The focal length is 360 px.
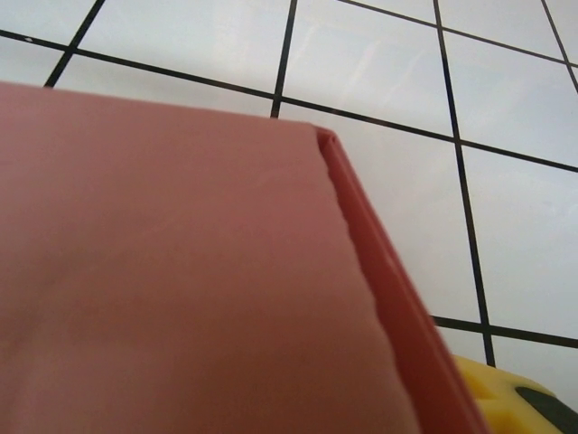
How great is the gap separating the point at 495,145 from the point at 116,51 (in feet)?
0.67

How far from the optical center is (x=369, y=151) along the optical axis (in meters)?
0.18

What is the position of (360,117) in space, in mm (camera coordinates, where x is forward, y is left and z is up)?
(185, -38, 54)

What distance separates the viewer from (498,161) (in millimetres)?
192

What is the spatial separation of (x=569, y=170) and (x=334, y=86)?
14.2cm

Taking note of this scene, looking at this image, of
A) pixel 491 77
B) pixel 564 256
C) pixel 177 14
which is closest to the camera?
pixel 564 256

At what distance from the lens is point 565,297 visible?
0.16m

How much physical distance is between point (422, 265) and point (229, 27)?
161mm

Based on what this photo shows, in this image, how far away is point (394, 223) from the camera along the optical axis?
15.9cm

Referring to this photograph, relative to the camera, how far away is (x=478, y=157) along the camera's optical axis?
0.19 metres

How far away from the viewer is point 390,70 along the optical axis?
208 mm

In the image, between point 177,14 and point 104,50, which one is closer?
point 104,50

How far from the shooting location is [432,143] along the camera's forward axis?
187mm

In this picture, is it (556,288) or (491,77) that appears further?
(491,77)

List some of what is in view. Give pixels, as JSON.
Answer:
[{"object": "pink panel", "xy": [181, 272]}]

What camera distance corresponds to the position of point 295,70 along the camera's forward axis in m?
0.19

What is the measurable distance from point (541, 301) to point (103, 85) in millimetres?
219

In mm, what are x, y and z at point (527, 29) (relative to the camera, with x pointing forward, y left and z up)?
(262, -178, 142)
